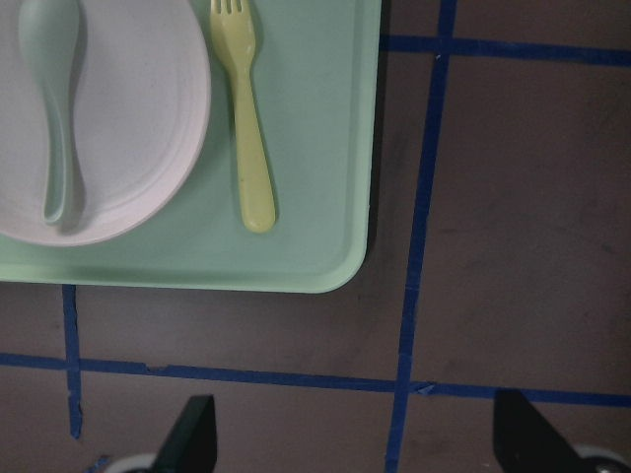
Do we move right or left to line up with the plate @ (141, 81)? -> left
In the gripper's frame of reference, is the plate @ (141, 81) up or down from the jaws' axis, and how much (millimeters)? A rough figure will do. Leave out the unit. Count down as positive. -> -142
Forward gap along the tool axis between gripper tips and the plate @ (141, 81) (millimeters)? A rough figure will do. Leave out the unit. -> 138
